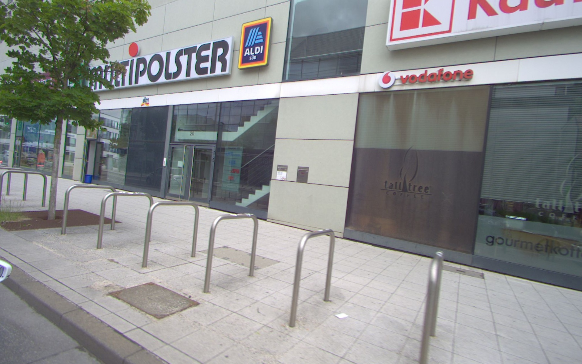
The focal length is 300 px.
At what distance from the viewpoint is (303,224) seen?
8731 millimetres

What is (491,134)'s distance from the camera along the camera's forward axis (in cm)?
649

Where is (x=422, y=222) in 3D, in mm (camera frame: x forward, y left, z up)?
(7094, -3088, -728)

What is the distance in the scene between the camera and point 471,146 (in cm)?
665

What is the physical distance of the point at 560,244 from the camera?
578 cm

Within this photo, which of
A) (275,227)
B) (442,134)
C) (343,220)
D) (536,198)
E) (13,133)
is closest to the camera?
(536,198)

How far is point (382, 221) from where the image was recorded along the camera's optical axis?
25.0 ft

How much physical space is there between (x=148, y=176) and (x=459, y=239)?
11.8m

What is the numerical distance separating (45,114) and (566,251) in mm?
10567

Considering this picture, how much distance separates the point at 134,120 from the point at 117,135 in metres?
7.23

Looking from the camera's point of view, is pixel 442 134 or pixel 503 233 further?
pixel 442 134

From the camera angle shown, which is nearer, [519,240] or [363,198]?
[519,240]

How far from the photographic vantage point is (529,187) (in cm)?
611

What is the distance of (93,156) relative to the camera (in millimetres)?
16247

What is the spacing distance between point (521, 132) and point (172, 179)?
11645 millimetres

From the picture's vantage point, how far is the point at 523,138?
6226 mm

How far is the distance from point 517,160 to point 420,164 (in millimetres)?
1875

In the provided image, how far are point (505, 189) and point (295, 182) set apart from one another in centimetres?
515

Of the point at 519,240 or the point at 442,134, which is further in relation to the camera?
the point at 442,134

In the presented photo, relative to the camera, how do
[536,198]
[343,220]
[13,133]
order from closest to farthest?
[536,198]
[343,220]
[13,133]

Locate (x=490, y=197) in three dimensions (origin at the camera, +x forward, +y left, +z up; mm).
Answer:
(6431, -4269, -160)

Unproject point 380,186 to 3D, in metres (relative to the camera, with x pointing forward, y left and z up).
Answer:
(7.64, -2.26, 0.09)

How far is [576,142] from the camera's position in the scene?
5788 millimetres
